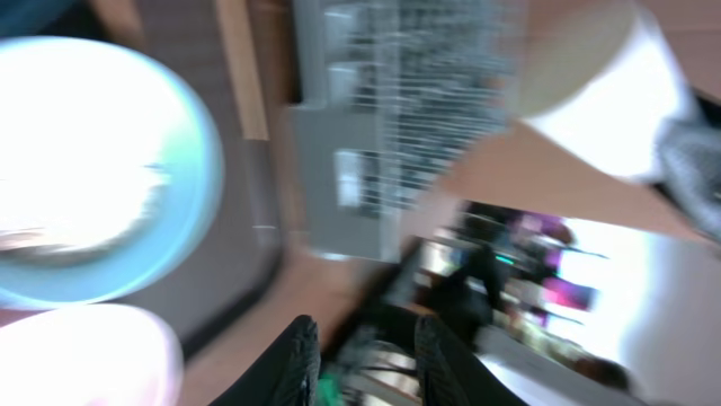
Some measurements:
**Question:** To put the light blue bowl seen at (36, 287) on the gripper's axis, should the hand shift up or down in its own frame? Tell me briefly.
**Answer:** Shift down.

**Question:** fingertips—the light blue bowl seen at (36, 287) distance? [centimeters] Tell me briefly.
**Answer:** Close to 15.7 cm.

